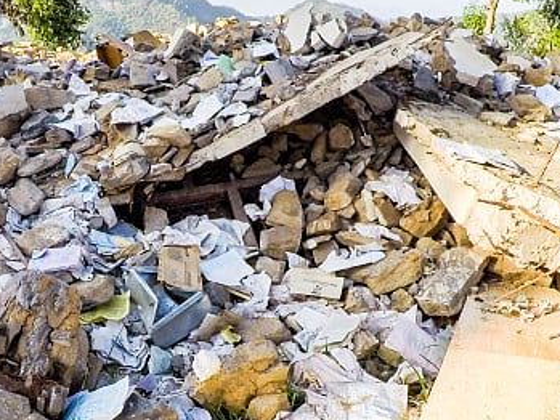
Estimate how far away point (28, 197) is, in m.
4.348
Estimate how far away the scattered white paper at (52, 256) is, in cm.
376.4
